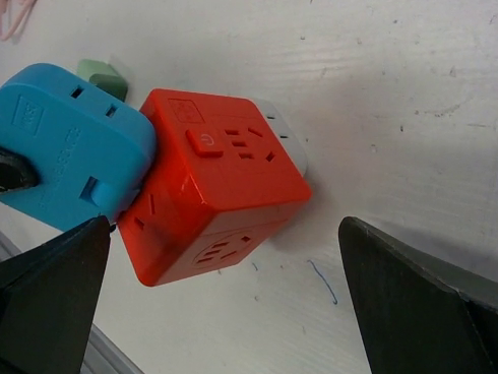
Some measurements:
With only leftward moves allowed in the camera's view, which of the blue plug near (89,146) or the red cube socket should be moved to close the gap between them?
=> the red cube socket
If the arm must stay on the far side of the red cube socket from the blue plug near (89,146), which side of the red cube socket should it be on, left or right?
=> right
